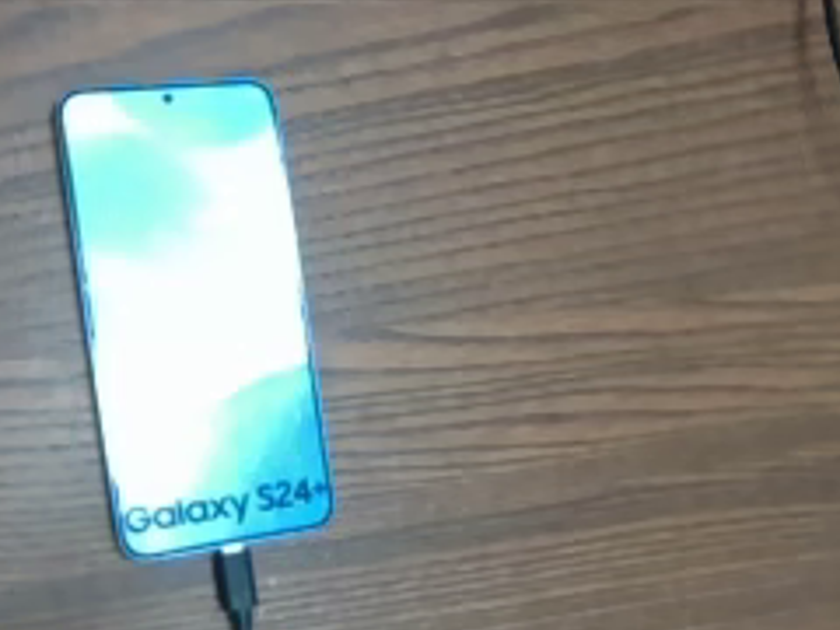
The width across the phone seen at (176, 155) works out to 75 millimeters.
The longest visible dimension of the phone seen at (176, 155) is 156 millimeters.
